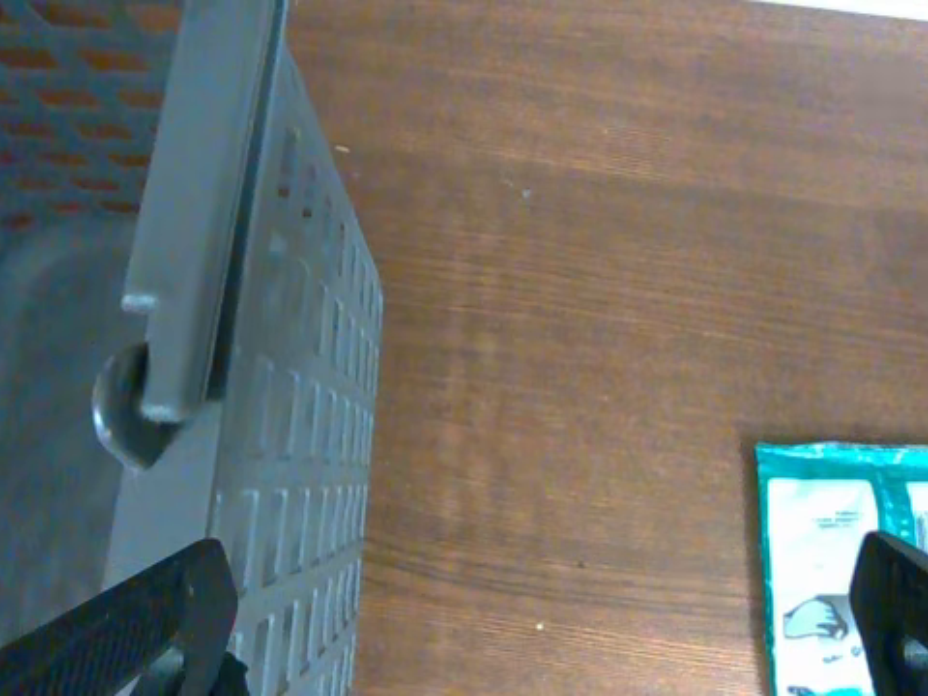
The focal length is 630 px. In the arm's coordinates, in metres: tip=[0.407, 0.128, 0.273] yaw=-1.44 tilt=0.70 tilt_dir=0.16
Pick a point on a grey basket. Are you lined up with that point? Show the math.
Grey basket: pixel (275, 482)
Going straight down, the gripper lands at: (554, 520)
Error right in the image: about -0.078 m
Error up in the image: about 0.015 m
Image right, in the arm's axes = (cos(yaw), sin(yaw)) = (cos(-1.44), sin(-1.44)) = (0.130, -0.991)
Image up, in the arm's axes = (-sin(yaw), cos(yaw)) = (0.991, 0.130)
Move = error right * image right + error up * image up = -0.078 * (0.130, -0.991) + 0.015 * (0.991, 0.130) = (0.005, 0.079) m
Target = tip + move = (0.407, 0.128) + (0.005, 0.079) = (0.412, 0.207) m
Distance to move = sqrt(0.005^2 + 0.079^2) = 0.079 m
Lined up (within 0.02 m)? 0.079 >= 0.02, so no
